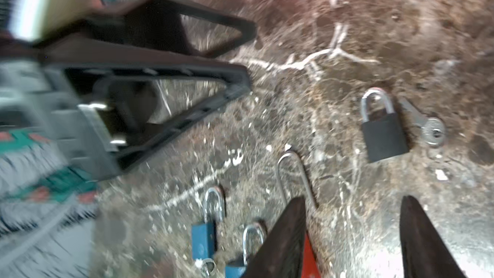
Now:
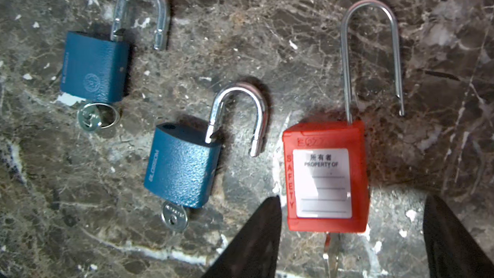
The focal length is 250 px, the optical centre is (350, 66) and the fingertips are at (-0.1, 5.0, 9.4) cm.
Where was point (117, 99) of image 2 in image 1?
[212, 254]
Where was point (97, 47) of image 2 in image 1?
[201, 229]
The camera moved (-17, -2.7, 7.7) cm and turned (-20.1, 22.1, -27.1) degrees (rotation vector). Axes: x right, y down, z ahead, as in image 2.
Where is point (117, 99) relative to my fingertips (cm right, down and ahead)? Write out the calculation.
In image 1: (212, 254)
Lens distortion: small
With the camera's turn undone = (212, 254) rotated by (20.1, -22.1, 27.1) degrees = (8, 70)
Disparity in x = 8 - 117 = -109 px
Pixels from centre = 8 - 350 = -342 px
Depth = (focal length * move right - pixels from centre * move ahead) / disparity = (250 * (-17) - (-342) * 7.7) / (-109) = (-4250 - (-2633.4)) / (-109) = -1616.6 / (-109) = 14.8 cm
Right of the camera ~ -13.9 cm
Down from the camera ~ 1.8 cm
Offset = (right, down, depth) - fingertips = (-13.9, 1.8, 14.8) - (-0.1, 5.0, 9.4) = (-13.8, -3.2, 5.4) cm
If I closed now, would that point be between the fingertips? no
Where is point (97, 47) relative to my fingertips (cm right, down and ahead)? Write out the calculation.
In image 1: (201, 229)
Lens distortion: small
With the camera's turn undone = (201, 229) rotated by (20.1, -22.1, 27.1) degrees = (-7, 38)
Disparity in x = -7 - 97 = -104 px
Pixels from centre = -7 - 350 = -357 px
Depth = (focal length * move right - pixels from centre * move ahead) / disparity = (250 * (-17) - (-357) * 7.7) / (-104) = (-4250 - (-2748.9)) / (-104) = -1501.1 / (-104) = 14.4 cm
Right of the camera = (x - centre x) * depth / focal length = (97 - 350) * 14.4 / 250 = -14.6 cm
Down from the camera = (y - centre y) * depth / focal length = (47 - 66) * 14.4 / 250 = -1.1 cm
Offset = (right, down, depth) - fingertips = (-14.6, -1.1, 14.4) - (-0.1, 5.0, 9.4) = (-14.5, -6.1, 5.0) cm
If I closed now, would that point be between the fingertips? no
